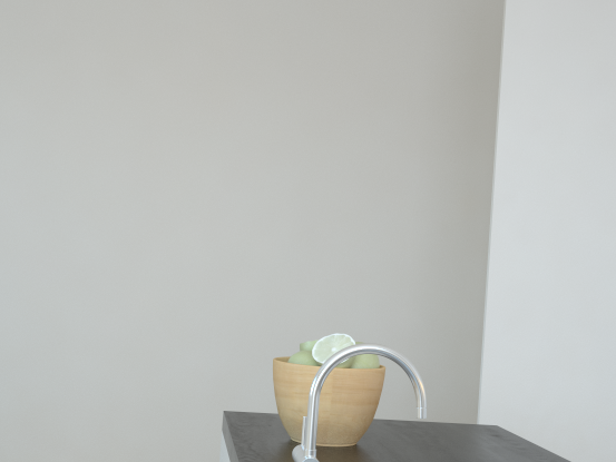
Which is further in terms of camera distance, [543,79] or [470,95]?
[470,95]

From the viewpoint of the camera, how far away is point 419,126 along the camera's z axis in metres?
4.46

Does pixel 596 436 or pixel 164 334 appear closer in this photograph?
pixel 596 436

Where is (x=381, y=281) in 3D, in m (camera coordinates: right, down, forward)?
(0.33, 0.22, 4.41)

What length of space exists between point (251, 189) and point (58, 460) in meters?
1.41

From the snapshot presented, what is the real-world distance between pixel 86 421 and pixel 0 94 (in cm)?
144

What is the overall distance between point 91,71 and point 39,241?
2.50ft

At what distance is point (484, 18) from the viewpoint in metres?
4.52

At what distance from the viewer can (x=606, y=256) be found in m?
3.13

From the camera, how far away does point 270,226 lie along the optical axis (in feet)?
14.3

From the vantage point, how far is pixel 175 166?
4.31 meters

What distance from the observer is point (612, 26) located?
3.16 meters

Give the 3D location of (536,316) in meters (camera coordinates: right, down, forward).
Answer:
(0.72, 0.27, 3.09)

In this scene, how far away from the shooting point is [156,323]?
4.28 meters

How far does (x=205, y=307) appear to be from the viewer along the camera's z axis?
430 centimetres

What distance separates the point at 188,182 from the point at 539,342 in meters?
1.84

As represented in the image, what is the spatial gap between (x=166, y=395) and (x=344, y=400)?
2692 mm

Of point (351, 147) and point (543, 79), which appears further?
point (351, 147)

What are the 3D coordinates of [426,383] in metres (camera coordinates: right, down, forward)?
(0.53, 0.68, 4.42)

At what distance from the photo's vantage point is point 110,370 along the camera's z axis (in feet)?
13.9

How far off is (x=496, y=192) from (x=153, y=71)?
6.10ft
